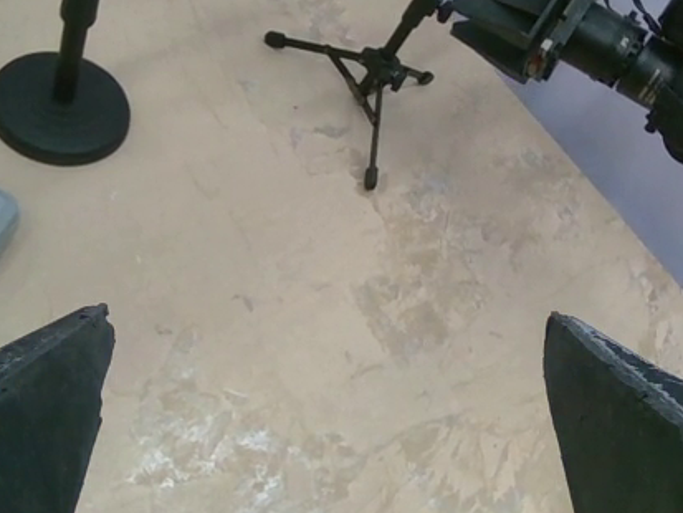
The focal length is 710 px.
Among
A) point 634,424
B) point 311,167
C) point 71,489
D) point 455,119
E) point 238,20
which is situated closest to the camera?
point 634,424

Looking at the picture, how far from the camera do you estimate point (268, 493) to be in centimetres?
50.8

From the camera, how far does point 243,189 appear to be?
0.62 meters

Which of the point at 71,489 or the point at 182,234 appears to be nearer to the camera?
the point at 71,489

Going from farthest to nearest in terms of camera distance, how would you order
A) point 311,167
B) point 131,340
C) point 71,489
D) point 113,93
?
point 311,167 > point 113,93 > point 131,340 > point 71,489

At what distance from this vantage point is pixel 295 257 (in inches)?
24.16

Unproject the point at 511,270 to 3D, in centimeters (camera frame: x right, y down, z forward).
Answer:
(17.2, 1.4, 71.6)

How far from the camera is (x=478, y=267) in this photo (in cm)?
69.8

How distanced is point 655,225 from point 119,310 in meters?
0.62

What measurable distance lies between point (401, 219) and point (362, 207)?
0.135ft

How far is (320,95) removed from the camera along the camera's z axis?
723mm

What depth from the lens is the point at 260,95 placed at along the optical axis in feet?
2.26

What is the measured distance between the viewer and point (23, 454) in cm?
11.0

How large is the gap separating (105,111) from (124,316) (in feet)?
0.58

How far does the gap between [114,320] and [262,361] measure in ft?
0.37

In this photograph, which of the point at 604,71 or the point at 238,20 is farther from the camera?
the point at 238,20

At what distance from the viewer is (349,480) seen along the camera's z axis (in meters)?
0.54

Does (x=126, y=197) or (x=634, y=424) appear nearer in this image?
(x=634, y=424)

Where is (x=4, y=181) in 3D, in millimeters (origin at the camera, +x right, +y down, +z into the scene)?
(-253, -57, 536)

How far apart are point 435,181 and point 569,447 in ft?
2.02

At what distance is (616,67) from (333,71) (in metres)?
0.30

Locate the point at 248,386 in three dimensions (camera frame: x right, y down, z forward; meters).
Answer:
(-0.069, 0.096, 0.541)

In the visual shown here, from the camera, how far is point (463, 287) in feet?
2.22
